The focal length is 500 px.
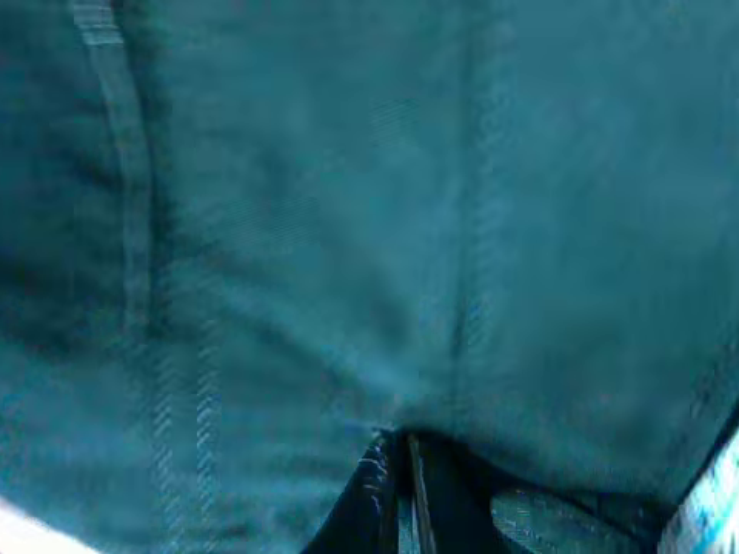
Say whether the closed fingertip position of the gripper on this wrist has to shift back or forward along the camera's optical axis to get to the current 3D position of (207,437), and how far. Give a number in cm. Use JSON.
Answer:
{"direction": "forward", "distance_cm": 3.6}

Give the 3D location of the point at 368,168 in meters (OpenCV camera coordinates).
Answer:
(0.000, -0.021, 0.099)

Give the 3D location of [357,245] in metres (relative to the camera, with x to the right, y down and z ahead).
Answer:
(-0.002, -0.007, 0.107)

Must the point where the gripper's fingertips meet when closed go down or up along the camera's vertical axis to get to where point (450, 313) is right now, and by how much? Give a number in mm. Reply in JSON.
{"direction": "up", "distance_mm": 27}

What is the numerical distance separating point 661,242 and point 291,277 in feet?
0.252

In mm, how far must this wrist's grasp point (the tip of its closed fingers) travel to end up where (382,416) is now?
21

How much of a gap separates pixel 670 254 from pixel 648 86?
0.033 m

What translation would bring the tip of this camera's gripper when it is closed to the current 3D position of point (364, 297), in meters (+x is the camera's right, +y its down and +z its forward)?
(-0.009, -0.030, 0.016)

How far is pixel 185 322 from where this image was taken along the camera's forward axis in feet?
0.401

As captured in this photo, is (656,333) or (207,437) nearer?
(656,333)

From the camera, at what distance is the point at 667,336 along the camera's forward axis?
9.8cm

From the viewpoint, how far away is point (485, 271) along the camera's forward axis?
0.334 feet

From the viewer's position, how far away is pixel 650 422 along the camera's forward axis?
10.2 centimetres

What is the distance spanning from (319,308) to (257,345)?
1.8 cm

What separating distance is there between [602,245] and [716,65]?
0.036m

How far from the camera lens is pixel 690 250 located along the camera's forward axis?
9.2 cm

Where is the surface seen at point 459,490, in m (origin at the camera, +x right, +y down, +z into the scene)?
(0.013, 0.030, 0.068)

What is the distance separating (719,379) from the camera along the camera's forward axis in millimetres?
98

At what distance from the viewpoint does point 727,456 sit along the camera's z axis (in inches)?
3.87

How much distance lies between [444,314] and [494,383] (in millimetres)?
19

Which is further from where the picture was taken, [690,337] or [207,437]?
[207,437]

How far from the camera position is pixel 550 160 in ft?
0.296

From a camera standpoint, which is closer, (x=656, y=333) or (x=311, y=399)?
(x=656, y=333)

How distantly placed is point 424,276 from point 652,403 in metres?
0.056

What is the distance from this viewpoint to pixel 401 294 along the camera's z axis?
0.108 m
